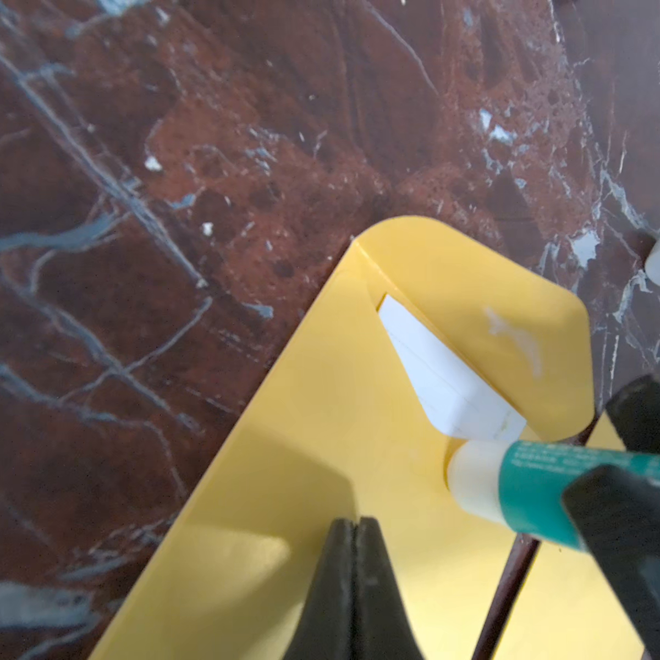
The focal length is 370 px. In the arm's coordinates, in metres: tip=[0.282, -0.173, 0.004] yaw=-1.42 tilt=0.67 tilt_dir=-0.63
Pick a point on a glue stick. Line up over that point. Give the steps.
Glue stick: at (542, 491)
Where the gripper would land: (344, 528)
Gap right in the picture ≈ 0.037 m
Gap up in the picture ≈ 0.014 m
Picture right, in the arm's axes = (cos(yaw), sin(yaw)) = (cos(-1.42), sin(-1.42)) = (0.150, -0.989)
Picture up, in the arm's axes = (-sin(yaw), cos(yaw)) = (0.989, 0.150)
Move = gap right · picture right + gap up · picture up = 0.037 · (0.150, -0.989) + 0.014 · (0.989, 0.150) = (0.019, -0.034) m
Target = tip + move = (0.282, -0.173) + (0.019, -0.034) = (0.301, -0.207) m
Length of the move = √(0.019² + (-0.034)²) = 0.039 m
Already lined up (within 0.02 m)? 0.039 ≥ 0.02, so no
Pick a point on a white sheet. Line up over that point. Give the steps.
White sheet: at (434, 371)
Where the gripper would land: (344, 528)
Gap right in the picture ≈ 0.031 m
Gap up in the picture ≈ 0.038 m
Picture right, in the arm's axes = (cos(yaw), sin(yaw)) = (cos(-1.42), sin(-1.42)) = (0.150, -0.989)
Picture up, in the arm's axes = (-sin(yaw), cos(yaw)) = (0.989, 0.150)
Move = gap right · picture right + gap up · picture up = 0.031 · (0.150, -0.989) + 0.038 · (0.989, 0.150) = (0.042, -0.025) m
Target = tip + move = (0.282, -0.173) + (0.042, -0.025) = (0.324, -0.198) m
Length of the move = √(0.042² + (-0.025)²) = 0.049 m
Already lined up (within 0.02 m)? 0.049 ≥ 0.02, so no
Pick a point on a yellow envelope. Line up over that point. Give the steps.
Yellow envelope: at (314, 434)
Where the gripper would land: (344, 528)
Gap right in the picture ≈ -0.008 m
Gap up in the picture ≈ 0.026 m
Picture right, in the arm's axes = (cos(yaw), sin(yaw)) = (cos(-1.42), sin(-1.42)) = (0.150, -0.989)
Picture up, in the arm's axes = (-sin(yaw), cos(yaw)) = (0.989, 0.150)
Move = gap right · picture right + gap up · picture up = -0.008 · (0.150, -0.989) + 0.026 · (0.989, 0.150) = (0.025, 0.012) m
Target = tip + move = (0.282, -0.173) + (0.025, 0.012) = (0.307, -0.161) m
Length of the move = √(0.025² + 0.012²) = 0.028 m
Already lined up (within 0.02 m)? 0.028 ≥ 0.02, so no
